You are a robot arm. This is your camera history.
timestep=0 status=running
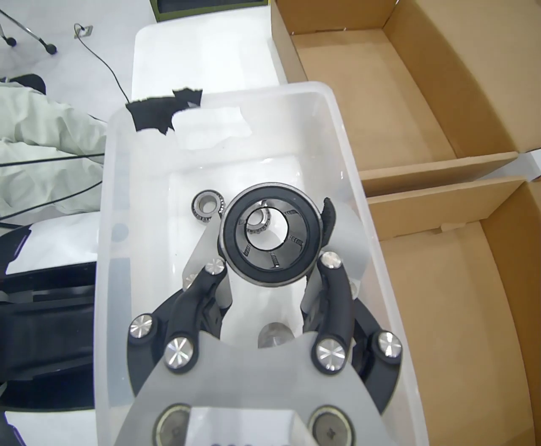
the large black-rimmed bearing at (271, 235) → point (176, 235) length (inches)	4.3
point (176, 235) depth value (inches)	9.2
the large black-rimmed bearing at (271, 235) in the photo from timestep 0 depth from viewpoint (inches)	9.2
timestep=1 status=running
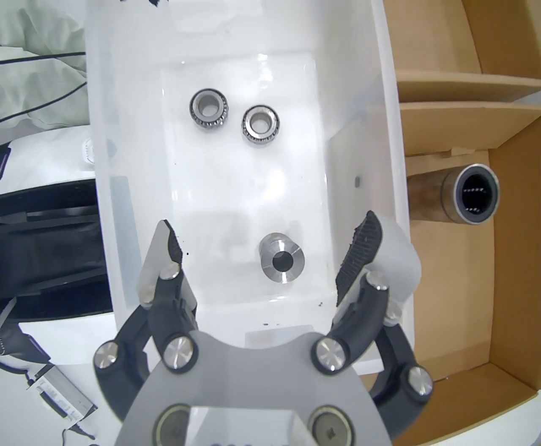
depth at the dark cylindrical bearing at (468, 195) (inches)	6.6
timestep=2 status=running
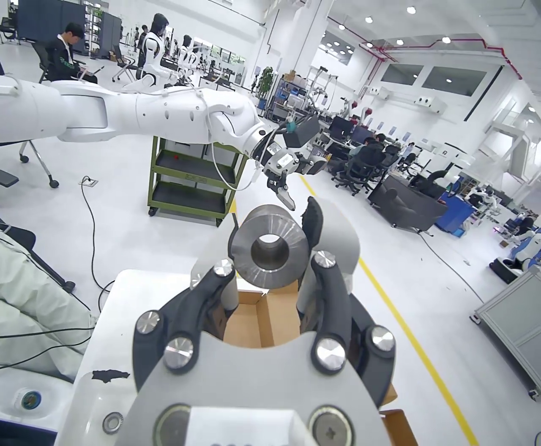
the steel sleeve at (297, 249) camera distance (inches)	4.2
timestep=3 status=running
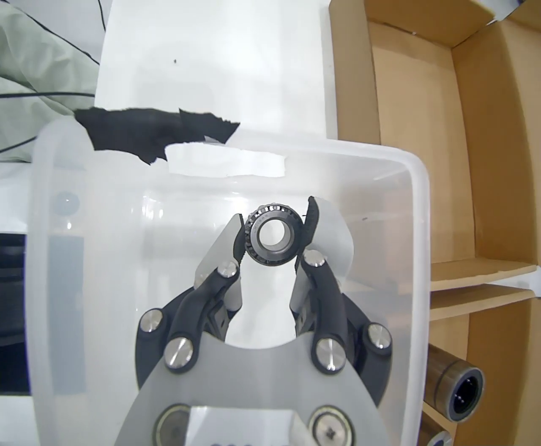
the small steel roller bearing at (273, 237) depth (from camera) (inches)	7.6
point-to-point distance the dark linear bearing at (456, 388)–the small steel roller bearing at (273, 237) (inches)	7.6
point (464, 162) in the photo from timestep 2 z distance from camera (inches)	102.4
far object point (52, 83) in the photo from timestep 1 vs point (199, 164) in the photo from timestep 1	point (52, 83) in the photo from timestep 1
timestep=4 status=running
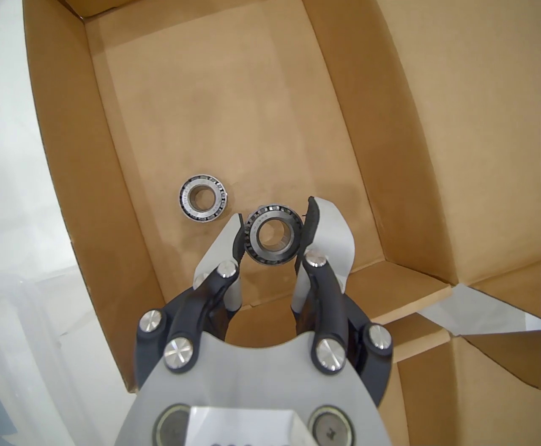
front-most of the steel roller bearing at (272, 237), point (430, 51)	point (430, 51)
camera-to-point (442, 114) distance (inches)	4.2
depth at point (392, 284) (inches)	5.5
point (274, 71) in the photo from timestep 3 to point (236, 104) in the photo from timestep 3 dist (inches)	2.3
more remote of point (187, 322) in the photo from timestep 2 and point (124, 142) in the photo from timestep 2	point (124, 142) in the photo from timestep 2
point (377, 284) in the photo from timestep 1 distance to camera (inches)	3.0
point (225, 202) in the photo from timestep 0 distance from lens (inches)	9.6
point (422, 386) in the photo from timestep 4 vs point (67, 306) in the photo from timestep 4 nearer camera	point (422, 386) in the photo from timestep 4
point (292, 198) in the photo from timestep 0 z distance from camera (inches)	4.1
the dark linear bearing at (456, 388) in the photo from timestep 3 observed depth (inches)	5.5
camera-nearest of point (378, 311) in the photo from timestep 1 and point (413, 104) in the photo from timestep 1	point (378, 311) in the photo from timestep 1
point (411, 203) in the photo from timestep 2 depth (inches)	112.9
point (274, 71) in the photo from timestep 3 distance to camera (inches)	8.1
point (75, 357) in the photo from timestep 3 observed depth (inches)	6.0
